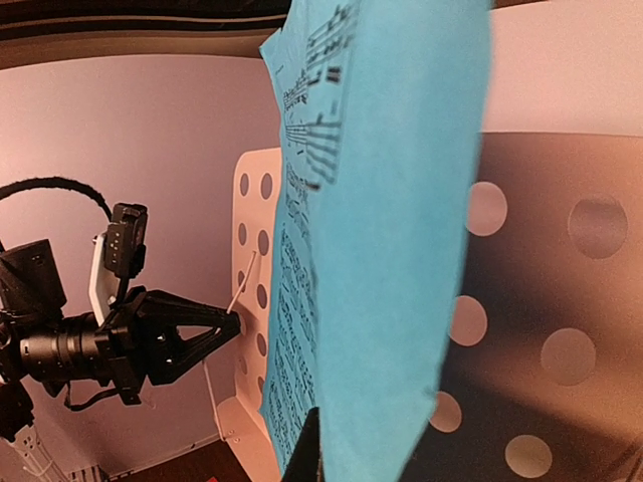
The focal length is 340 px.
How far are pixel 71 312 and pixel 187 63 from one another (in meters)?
0.58

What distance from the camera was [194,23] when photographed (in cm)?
247.3

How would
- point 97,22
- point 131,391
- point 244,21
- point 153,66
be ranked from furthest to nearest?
point 244,21 → point 97,22 → point 153,66 → point 131,391

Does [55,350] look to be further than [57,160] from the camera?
No

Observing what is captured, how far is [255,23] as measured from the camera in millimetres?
2875

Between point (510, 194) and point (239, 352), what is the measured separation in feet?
0.86

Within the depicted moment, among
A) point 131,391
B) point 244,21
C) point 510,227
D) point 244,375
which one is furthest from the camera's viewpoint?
point 244,21

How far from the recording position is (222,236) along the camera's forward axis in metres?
0.76

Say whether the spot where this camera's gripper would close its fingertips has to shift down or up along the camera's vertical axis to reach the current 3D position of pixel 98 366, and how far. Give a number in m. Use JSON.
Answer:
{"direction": "down", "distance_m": 0.047}

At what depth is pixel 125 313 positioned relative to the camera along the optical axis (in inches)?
8.86

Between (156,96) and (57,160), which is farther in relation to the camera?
(156,96)

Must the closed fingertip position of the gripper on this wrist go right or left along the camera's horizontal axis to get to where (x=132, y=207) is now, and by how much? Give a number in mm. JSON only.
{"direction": "left", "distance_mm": 146}

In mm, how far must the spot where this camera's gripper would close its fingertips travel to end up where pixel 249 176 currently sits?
209

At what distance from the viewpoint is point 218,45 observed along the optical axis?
2.76 m

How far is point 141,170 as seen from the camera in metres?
0.61

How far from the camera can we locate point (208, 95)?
675mm

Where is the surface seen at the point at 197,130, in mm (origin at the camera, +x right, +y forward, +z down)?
(-279, 675, -234)

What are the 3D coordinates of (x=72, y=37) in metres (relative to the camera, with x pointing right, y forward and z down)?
(-2.062, 1.891, -1.633)

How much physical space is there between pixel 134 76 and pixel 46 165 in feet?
0.81

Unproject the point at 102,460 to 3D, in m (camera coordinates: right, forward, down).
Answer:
(-0.565, 0.604, 0.561)

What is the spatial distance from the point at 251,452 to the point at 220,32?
134.83 inches

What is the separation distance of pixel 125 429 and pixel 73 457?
174mm

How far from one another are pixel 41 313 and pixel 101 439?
0.66m

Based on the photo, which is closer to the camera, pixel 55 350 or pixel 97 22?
pixel 55 350

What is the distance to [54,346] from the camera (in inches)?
8.19

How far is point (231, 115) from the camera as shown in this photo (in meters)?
0.72

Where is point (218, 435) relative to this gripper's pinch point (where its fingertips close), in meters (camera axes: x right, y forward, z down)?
(-0.292, 0.688, 0.474)
